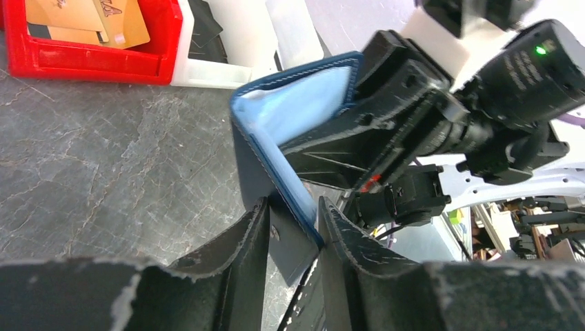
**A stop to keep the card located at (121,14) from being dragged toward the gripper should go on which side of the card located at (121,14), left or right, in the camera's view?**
right

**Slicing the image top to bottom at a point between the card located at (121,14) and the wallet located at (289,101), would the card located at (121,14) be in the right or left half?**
left

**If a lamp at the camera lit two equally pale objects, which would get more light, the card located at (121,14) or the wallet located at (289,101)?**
the wallet

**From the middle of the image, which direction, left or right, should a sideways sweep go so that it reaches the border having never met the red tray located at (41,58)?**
right

